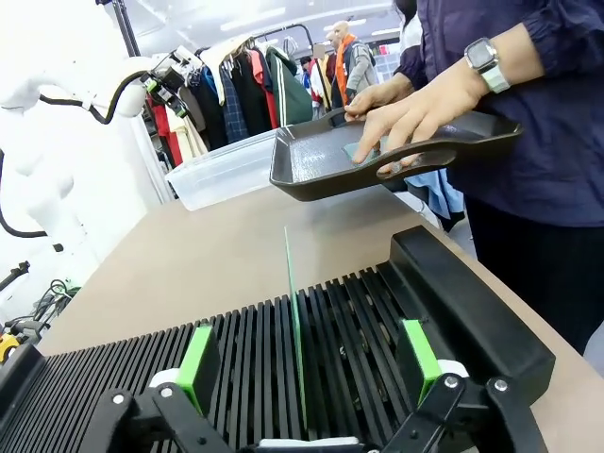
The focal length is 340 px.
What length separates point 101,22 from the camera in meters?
1.643

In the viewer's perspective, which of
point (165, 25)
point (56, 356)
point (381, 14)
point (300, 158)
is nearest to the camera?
point (56, 356)

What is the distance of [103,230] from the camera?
1.904 m

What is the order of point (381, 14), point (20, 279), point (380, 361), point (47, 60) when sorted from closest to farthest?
point (380, 361)
point (47, 60)
point (20, 279)
point (381, 14)

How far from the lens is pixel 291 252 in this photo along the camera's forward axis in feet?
1.372

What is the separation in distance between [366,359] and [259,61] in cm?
186.7

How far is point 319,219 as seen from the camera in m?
0.495

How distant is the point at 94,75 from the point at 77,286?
1.997 feet

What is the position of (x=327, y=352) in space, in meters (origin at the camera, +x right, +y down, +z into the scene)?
(0.017, 0.080, 0.222)

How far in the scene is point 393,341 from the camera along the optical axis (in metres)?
0.212

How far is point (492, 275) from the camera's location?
0.839ft

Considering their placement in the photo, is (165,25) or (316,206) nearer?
(316,206)

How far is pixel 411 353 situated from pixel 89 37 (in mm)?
2251

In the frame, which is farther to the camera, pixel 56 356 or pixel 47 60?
pixel 47 60

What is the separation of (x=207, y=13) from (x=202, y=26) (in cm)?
48.2

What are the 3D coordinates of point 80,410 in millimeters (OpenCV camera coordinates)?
(-188, 148, 217)

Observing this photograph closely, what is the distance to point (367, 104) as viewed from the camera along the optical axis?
1.943ft

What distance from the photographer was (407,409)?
0.161 meters

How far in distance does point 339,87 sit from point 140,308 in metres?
3.271

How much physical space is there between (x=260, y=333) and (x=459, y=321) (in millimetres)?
152

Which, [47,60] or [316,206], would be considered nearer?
[316,206]

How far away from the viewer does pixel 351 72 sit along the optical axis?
2.955 m

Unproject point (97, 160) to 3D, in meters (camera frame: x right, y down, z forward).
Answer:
(-1.238, -0.447, 1.767)
